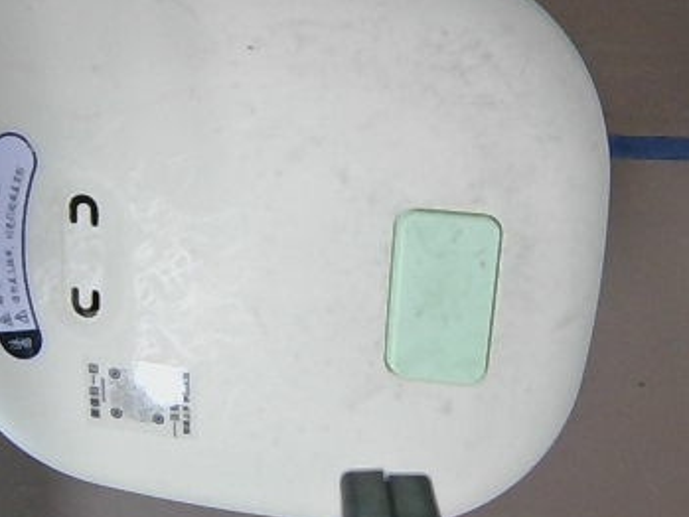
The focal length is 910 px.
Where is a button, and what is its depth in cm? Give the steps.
Location: (443, 283)
Edge pixels: (389, 292), (495, 300)
Span in the image = √((495 - 389)² + (300 - 292)²) = 106 px
Real span ≈ 2.6 cm
Depth = focal length × real span / span in the image = 910 × 2.6 / 106 = 22.3 cm
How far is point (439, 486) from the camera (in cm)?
24.2
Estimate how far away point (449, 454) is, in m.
0.237
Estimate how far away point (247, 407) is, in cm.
24.2
